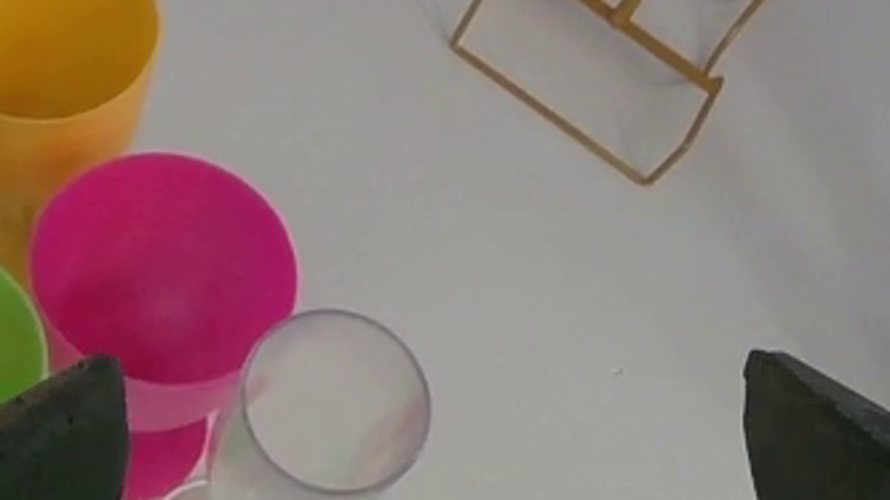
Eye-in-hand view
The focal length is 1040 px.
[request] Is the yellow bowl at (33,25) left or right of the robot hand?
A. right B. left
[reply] B
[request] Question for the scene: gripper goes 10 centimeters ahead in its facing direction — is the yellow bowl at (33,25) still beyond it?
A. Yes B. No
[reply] A
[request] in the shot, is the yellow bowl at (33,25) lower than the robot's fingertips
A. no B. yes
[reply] A
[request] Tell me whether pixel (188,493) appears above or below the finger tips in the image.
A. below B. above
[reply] A
